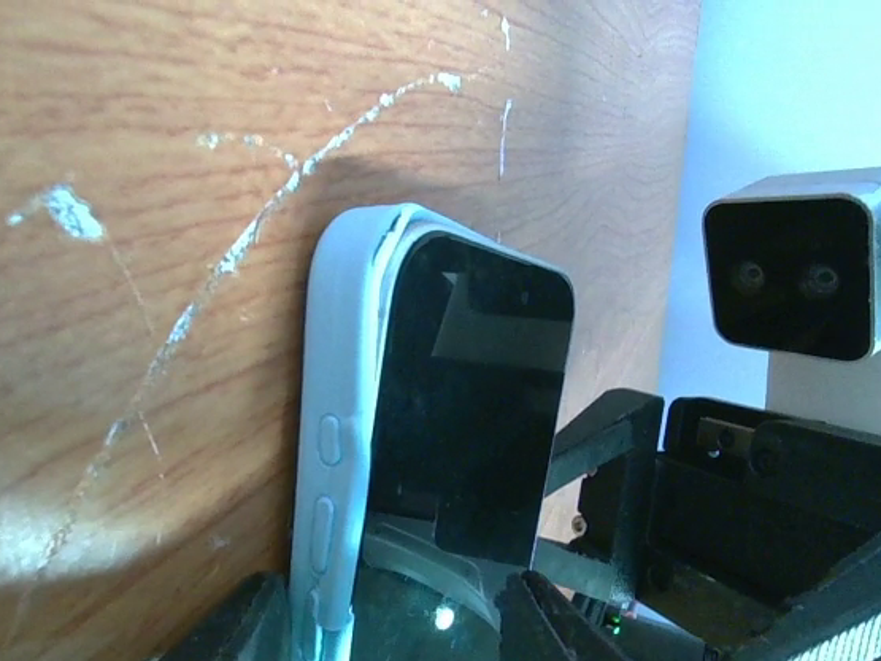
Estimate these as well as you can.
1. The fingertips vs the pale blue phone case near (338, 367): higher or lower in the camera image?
lower
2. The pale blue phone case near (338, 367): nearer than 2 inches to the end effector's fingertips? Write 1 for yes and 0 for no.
1
